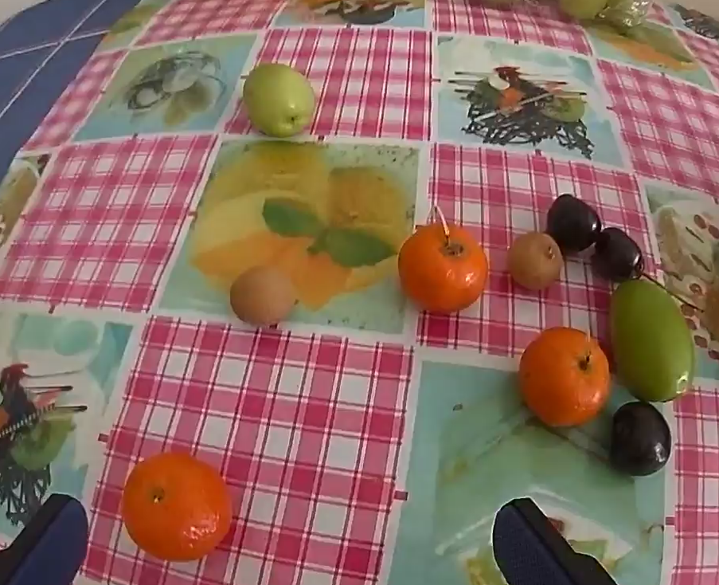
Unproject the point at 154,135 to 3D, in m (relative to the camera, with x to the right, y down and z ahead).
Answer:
(-0.128, -0.106, 0.286)

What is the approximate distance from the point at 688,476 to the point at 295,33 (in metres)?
0.372

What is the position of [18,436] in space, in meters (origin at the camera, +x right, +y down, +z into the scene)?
(-0.163, 0.066, 0.186)

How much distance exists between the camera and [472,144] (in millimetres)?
266

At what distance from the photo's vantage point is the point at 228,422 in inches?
7.48

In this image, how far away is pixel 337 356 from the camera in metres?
0.204

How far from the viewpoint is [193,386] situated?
199mm

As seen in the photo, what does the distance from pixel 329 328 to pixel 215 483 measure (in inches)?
3.27

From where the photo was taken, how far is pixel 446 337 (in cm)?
20.6

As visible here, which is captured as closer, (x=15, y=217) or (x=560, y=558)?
(x=560, y=558)

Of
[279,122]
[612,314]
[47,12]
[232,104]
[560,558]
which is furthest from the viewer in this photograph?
[47,12]

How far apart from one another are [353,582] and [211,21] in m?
0.418

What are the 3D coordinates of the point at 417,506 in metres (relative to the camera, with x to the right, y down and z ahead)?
(0.024, 0.079, 0.170)

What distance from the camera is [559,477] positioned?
17.3 centimetres

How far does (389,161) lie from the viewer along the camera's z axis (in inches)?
10.26

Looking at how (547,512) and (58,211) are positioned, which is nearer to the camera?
(547,512)

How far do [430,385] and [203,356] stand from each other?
99 millimetres

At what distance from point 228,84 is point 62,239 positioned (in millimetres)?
154

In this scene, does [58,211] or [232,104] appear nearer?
[58,211]

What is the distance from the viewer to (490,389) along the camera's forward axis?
19.3 cm

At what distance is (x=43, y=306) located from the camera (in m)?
0.225

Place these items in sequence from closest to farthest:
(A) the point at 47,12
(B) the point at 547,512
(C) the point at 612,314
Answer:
(B) the point at 547,512, (C) the point at 612,314, (A) the point at 47,12

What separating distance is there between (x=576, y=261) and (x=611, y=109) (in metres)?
0.140
